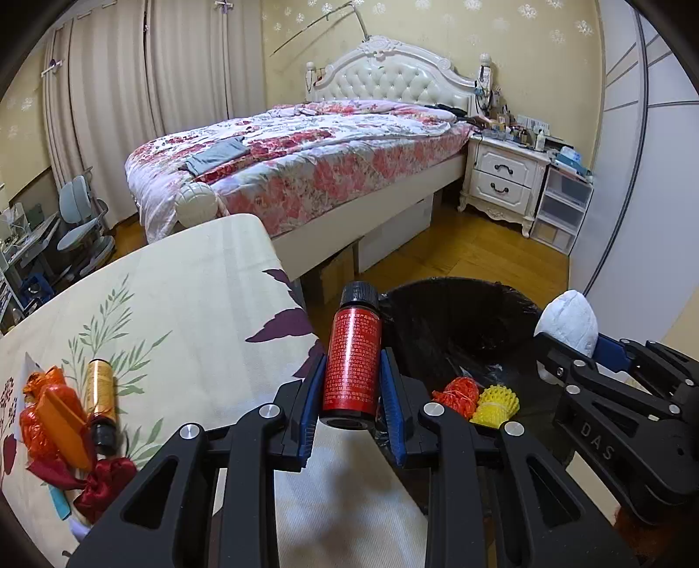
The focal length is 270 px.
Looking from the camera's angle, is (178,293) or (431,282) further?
(431,282)

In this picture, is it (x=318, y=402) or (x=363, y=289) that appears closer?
(x=318, y=402)

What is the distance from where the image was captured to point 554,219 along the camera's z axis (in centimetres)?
129.0

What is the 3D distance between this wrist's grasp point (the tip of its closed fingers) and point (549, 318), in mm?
124

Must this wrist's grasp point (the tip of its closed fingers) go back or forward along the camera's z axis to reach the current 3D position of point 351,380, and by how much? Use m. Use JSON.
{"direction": "back", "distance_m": 0.032}

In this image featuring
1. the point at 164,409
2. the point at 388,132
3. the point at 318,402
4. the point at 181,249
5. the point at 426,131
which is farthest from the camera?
the point at 426,131

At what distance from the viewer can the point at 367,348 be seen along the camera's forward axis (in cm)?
11.0

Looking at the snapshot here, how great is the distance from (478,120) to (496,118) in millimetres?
176

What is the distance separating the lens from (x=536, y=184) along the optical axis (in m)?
1.22

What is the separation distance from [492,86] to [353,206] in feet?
5.27

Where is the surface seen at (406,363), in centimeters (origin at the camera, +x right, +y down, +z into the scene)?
(6.6, 8.3, 30.9)

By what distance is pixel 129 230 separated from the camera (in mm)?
1823

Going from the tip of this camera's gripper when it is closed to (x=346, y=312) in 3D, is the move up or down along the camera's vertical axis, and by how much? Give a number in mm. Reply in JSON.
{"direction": "up", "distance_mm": 26}

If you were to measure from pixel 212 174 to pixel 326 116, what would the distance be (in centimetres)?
123.3

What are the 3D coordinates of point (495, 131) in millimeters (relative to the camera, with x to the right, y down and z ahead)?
(944, -1060, 1328)

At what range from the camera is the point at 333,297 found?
43.29 inches

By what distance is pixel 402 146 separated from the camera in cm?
91.5

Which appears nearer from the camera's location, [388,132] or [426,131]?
[388,132]

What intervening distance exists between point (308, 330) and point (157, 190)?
60.5cm

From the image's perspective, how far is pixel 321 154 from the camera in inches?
26.70

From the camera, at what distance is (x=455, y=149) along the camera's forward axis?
128.8 cm

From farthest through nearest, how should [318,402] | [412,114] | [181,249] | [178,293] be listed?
[412,114], [181,249], [178,293], [318,402]

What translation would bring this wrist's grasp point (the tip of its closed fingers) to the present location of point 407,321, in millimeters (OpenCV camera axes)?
(66, -2, 180)

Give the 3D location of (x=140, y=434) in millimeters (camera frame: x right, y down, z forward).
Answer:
(-134, 89, 113)

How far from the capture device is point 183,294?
21.0 centimetres

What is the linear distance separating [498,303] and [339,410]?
29.0cm

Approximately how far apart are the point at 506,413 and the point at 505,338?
10.7cm
